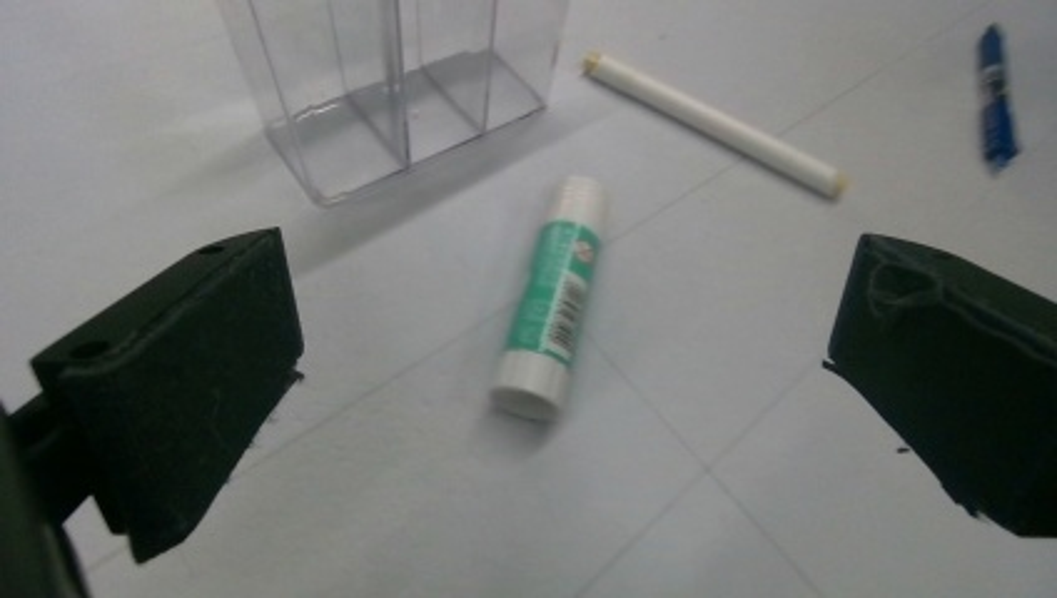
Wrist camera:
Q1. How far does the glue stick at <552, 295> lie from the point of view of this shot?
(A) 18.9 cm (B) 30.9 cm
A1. (A)

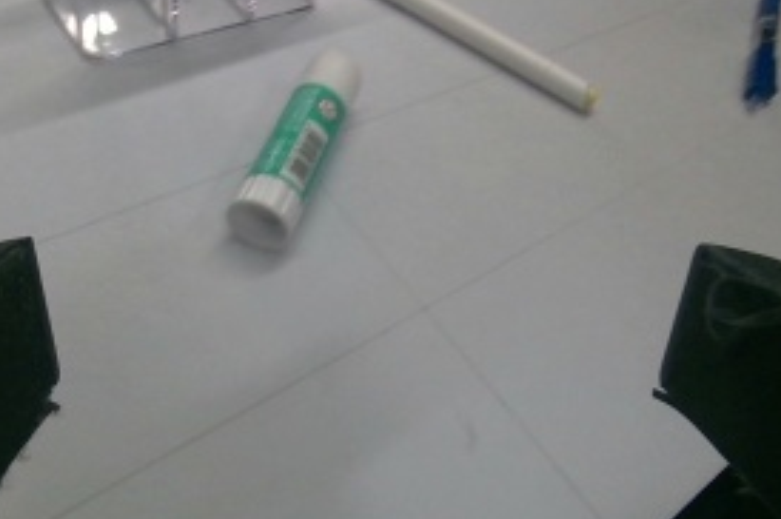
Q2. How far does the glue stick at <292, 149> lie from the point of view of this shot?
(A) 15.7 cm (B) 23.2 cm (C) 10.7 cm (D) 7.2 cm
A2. (B)

